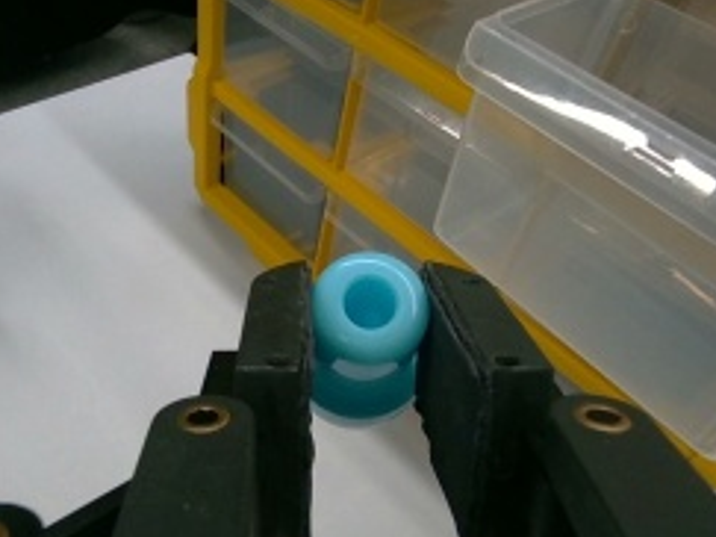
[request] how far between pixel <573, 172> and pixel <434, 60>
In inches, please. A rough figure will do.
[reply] 6 in
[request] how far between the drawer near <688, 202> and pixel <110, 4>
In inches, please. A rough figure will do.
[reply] 70 in
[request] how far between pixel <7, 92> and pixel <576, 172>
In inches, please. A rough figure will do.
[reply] 66 in
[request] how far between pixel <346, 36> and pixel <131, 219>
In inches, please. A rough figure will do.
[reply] 10 in
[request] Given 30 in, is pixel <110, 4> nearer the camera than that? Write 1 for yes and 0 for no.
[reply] 0
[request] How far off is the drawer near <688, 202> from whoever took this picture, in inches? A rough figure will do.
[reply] 6 in
